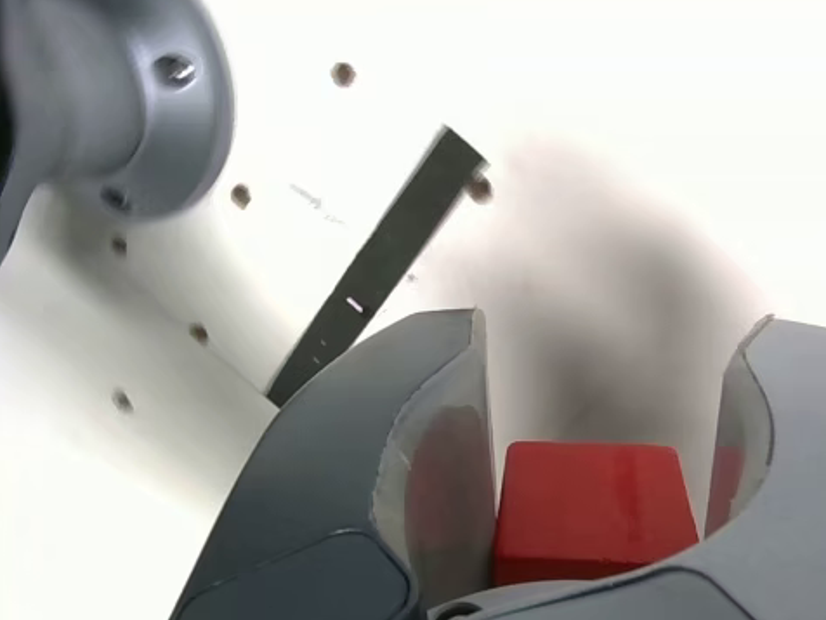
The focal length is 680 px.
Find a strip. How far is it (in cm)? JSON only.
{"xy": [386, 259], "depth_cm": 26.9}
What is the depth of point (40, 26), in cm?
20.9
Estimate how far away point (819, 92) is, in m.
0.21
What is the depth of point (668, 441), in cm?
27.0
